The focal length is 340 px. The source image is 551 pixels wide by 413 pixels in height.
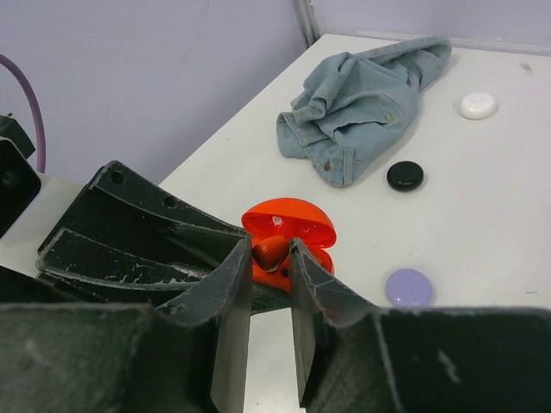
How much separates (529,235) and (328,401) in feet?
1.37

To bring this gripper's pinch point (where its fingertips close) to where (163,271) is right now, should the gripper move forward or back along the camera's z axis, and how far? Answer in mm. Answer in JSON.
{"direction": "forward", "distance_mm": 19}

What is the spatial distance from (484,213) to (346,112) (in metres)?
0.26

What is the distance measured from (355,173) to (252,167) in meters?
0.20

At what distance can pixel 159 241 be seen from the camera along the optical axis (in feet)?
0.68

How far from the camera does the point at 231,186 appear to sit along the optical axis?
0.60 meters

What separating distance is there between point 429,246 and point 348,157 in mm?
159

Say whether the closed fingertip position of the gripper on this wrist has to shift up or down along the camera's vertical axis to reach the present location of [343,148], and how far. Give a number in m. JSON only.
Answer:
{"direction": "up", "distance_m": 0.101}

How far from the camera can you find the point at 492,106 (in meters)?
0.49

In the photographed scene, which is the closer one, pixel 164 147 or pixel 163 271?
pixel 163 271

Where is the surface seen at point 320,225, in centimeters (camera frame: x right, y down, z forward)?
(2.1, 0.8, 15.6)

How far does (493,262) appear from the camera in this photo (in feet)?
1.22

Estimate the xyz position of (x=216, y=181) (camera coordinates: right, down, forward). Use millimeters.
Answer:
(-108, -47, 618)

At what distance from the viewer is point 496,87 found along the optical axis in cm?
52.5

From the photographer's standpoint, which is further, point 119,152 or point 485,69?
point 119,152

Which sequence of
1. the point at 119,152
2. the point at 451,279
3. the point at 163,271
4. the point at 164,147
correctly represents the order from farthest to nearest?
1. the point at 164,147
2. the point at 119,152
3. the point at 451,279
4. the point at 163,271

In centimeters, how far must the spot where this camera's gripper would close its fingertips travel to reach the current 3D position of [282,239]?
0.7

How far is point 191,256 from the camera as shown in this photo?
0.22 metres

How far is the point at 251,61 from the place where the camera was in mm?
773

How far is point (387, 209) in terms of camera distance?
1.513 feet

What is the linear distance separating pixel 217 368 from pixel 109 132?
2.185ft

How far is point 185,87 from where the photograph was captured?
0.69 meters

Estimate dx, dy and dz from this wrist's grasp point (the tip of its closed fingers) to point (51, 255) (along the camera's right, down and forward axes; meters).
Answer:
(-0.104, 0.006, 0.007)

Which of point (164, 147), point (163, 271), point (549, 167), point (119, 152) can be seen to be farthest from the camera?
point (164, 147)

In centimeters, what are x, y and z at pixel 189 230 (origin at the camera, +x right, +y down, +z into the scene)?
(-4.8, 1.3, 18.8)

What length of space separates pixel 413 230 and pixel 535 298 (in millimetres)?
141

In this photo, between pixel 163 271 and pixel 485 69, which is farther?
pixel 485 69
